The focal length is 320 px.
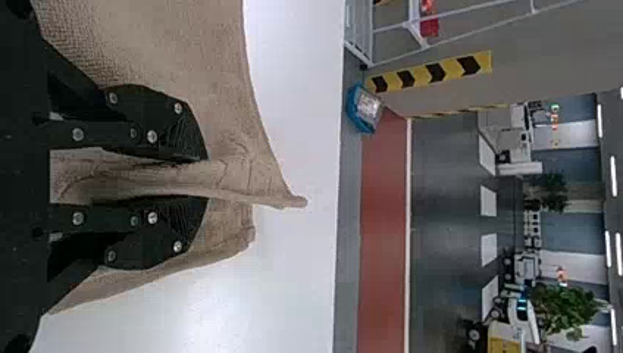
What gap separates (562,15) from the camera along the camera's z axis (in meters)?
1.59

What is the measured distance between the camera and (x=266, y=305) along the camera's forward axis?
0.33 meters

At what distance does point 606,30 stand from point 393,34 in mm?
1078

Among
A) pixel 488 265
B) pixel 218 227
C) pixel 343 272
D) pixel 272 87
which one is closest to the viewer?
pixel 218 227

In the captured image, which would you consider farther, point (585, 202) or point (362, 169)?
point (585, 202)

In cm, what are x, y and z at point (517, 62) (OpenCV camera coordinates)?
(111.1, -62.0, 174.1)

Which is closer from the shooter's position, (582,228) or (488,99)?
(488,99)

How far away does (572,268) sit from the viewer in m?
10.54

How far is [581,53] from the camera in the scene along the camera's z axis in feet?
5.34

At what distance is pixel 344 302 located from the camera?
81.17 inches

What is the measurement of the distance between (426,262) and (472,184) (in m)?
2.57

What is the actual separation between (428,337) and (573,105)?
1059.1 cm

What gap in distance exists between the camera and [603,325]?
9008 mm

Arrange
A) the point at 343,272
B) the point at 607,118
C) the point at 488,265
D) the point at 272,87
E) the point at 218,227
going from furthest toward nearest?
1. the point at 607,118
2. the point at 488,265
3. the point at 343,272
4. the point at 272,87
5. the point at 218,227

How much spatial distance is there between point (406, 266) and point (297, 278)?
2742 millimetres

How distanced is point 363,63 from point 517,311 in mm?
5884

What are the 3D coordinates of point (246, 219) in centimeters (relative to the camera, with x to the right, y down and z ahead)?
(-6.4, 4.1, 29.2)

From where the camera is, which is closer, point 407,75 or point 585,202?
point 407,75

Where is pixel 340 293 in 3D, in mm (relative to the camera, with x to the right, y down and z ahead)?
(152, 752, 2027)

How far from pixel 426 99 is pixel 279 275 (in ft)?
7.45

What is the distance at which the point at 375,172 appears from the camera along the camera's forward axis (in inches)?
96.69

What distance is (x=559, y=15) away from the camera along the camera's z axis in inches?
62.87

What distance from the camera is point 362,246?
88.87 inches
